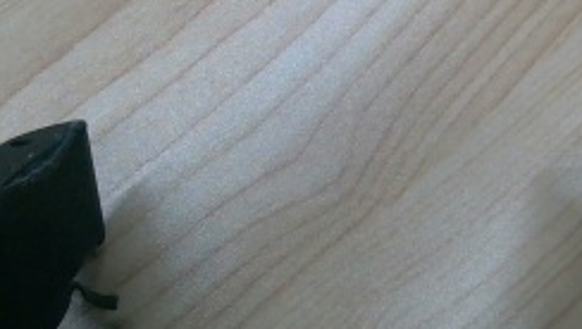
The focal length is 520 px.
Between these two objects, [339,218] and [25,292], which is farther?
[339,218]

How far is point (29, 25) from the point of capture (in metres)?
0.114

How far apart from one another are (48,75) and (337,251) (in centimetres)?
7.0

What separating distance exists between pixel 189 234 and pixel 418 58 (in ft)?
0.193

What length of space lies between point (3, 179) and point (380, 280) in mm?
61

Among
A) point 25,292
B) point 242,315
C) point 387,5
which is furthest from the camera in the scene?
point 387,5

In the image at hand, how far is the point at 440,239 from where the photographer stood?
0.094m

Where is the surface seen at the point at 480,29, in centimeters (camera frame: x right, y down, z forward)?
(4.1, -2.9, 11.0)

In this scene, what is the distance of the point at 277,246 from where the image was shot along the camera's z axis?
0.095 metres

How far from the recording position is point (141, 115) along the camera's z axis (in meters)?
0.105

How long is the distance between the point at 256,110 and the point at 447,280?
4.9 cm

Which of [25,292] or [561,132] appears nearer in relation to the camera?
[25,292]

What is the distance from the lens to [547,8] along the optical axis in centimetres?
11.2

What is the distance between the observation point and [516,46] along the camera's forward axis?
0.356 ft

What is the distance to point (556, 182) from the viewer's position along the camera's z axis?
0.319 feet

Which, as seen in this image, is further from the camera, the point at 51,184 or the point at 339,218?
the point at 339,218

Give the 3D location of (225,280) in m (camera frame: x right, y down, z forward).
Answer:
(-0.011, 0.021, 0.093)

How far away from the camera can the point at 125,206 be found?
0.324 feet

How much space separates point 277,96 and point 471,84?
0.132 ft

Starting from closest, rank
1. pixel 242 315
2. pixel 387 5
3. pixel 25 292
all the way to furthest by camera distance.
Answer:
pixel 25 292 → pixel 242 315 → pixel 387 5

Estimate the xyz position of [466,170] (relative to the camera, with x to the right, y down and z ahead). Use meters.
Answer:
(0.034, 0.001, 0.099)

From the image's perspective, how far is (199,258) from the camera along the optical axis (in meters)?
0.095
